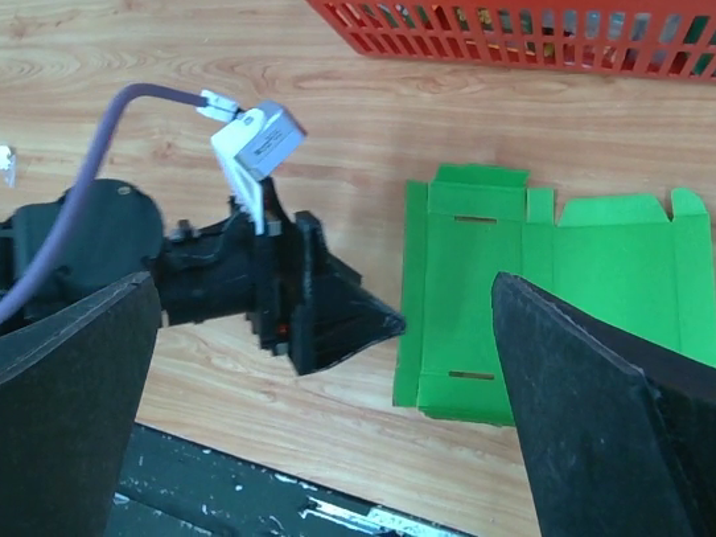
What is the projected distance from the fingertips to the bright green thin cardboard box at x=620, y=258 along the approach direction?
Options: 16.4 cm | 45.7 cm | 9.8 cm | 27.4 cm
16.4 cm
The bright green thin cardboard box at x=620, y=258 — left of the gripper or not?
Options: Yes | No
No
